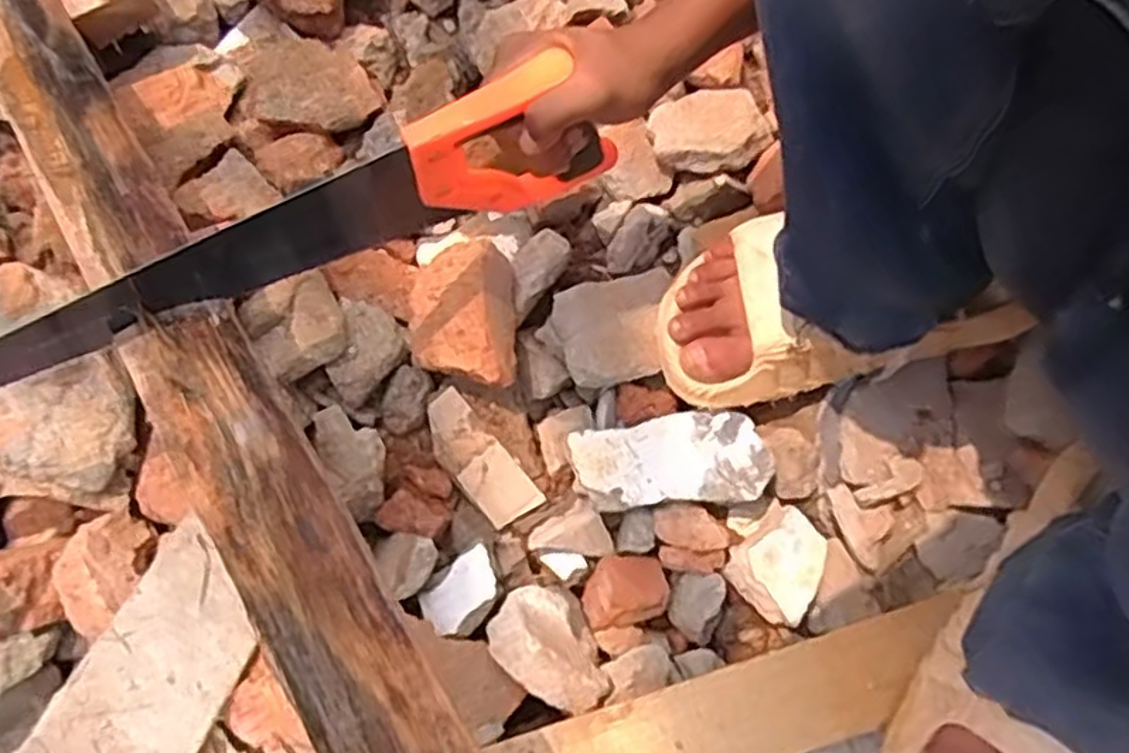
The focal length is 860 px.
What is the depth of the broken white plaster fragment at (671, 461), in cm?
59.2
